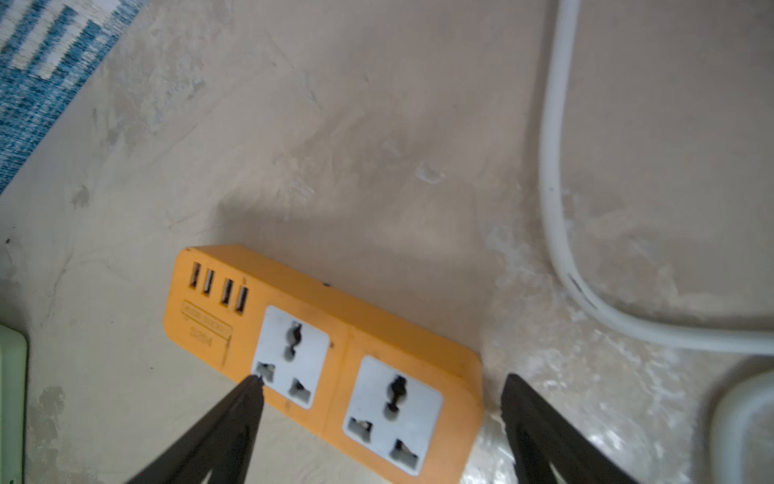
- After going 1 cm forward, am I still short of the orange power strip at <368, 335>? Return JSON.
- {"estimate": true}
